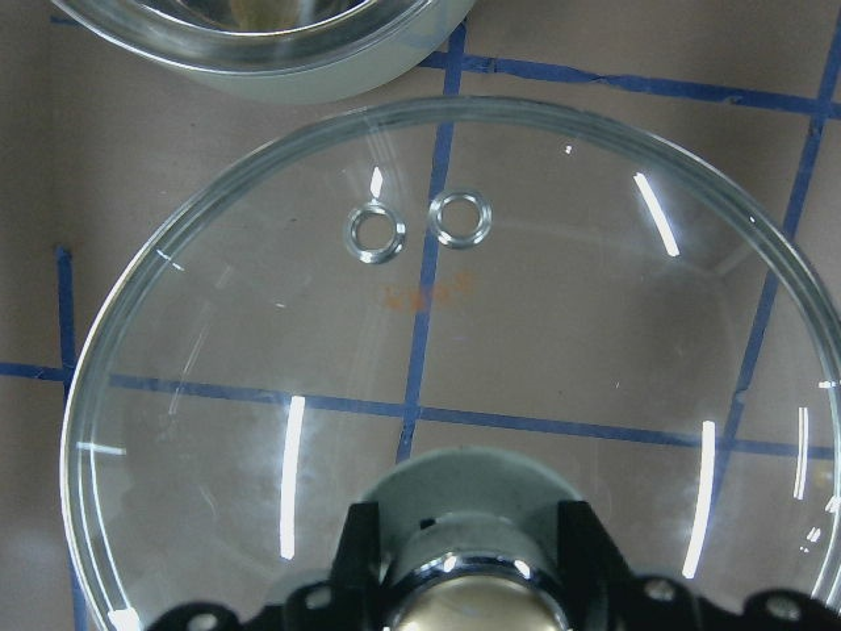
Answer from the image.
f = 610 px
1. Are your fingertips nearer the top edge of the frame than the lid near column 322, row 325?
no
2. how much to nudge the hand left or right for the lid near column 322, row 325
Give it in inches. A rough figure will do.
3 inches left
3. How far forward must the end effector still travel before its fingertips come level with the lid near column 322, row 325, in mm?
248 millimetres
